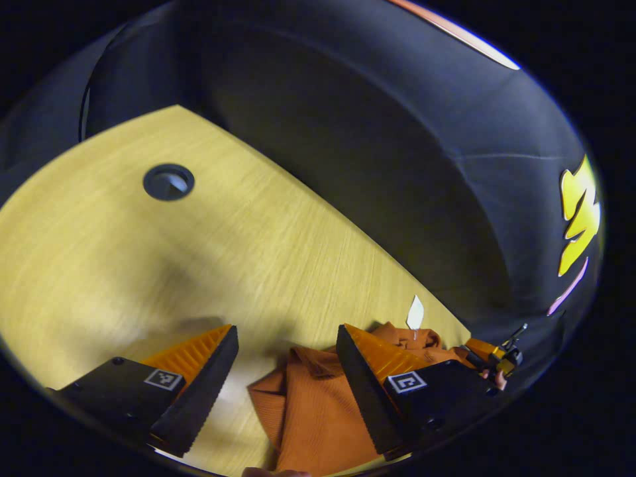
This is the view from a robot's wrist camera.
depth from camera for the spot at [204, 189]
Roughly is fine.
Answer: approx. 211 mm
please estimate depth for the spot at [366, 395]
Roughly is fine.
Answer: approx. 74 mm
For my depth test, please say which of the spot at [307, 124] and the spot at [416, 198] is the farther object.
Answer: the spot at [416, 198]
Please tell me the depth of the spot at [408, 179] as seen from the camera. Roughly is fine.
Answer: approx. 269 mm
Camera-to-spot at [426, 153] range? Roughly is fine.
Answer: approx. 230 mm
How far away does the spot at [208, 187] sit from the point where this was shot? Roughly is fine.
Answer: approx. 216 mm
